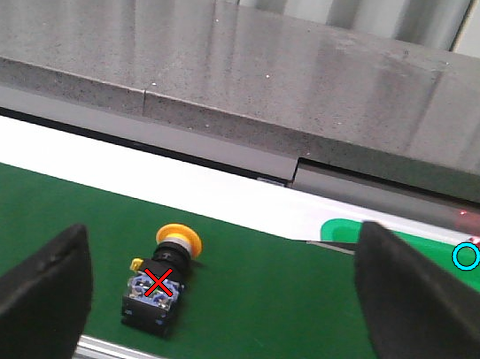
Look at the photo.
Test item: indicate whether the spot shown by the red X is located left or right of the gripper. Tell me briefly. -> Left, as far as I can tell.
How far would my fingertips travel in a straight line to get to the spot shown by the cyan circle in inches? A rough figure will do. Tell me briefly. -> The gap is 18 in.
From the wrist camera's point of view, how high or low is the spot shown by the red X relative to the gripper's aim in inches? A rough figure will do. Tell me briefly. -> Move 5 in down.
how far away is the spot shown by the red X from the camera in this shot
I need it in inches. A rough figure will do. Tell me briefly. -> 12 in, roughly.
